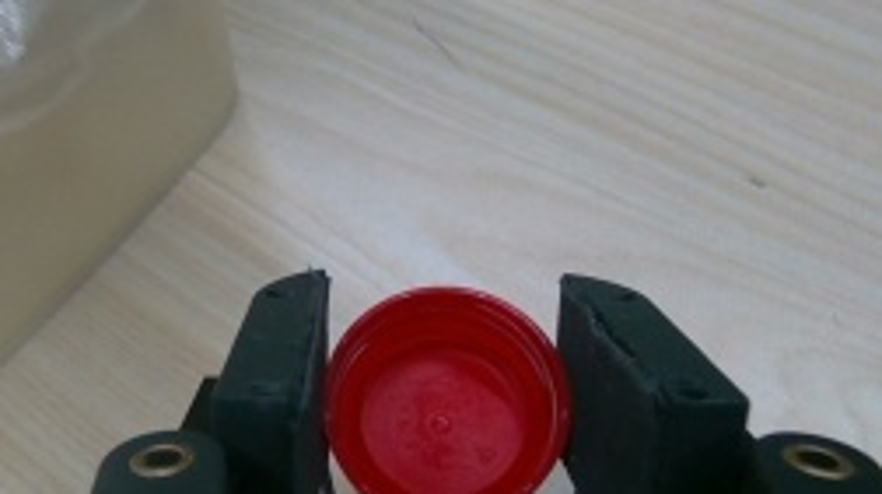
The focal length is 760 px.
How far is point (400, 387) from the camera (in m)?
0.09
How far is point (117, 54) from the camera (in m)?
0.15
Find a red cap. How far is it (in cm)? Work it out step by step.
Pixel: (446, 387)
Edges: (359, 319), (530, 490)
Span in pixels = sqrt((530 - 359)**2 + (490 - 319)**2) = 242 px
True span ~ 2.9 cm
Depth = focal length * true span / span in pixels = 760 * 2.9 / 242 = 9.1 cm
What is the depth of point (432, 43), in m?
0.21
